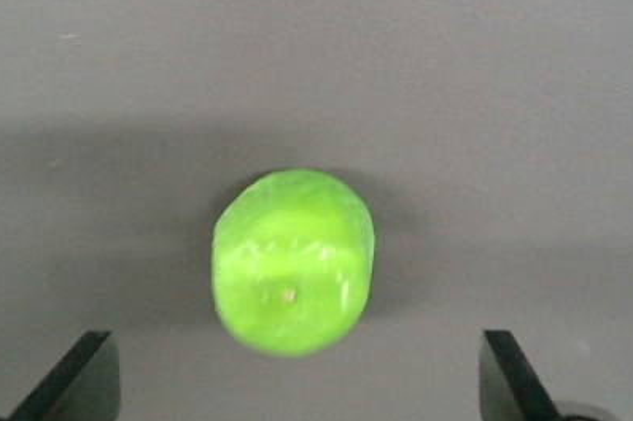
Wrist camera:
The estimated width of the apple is 6 centimetres.
